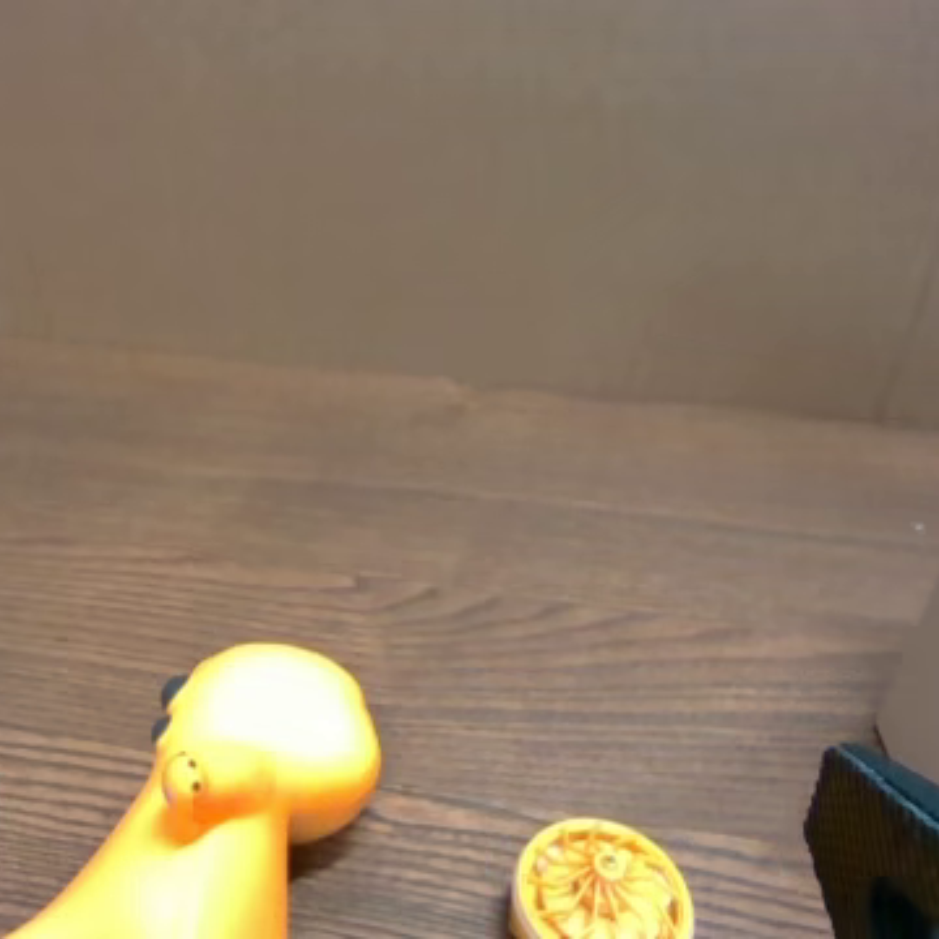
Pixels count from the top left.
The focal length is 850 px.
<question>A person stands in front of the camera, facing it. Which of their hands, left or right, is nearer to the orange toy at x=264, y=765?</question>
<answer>Right.</answer>
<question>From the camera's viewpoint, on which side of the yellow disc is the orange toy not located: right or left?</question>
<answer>Right.</answer>
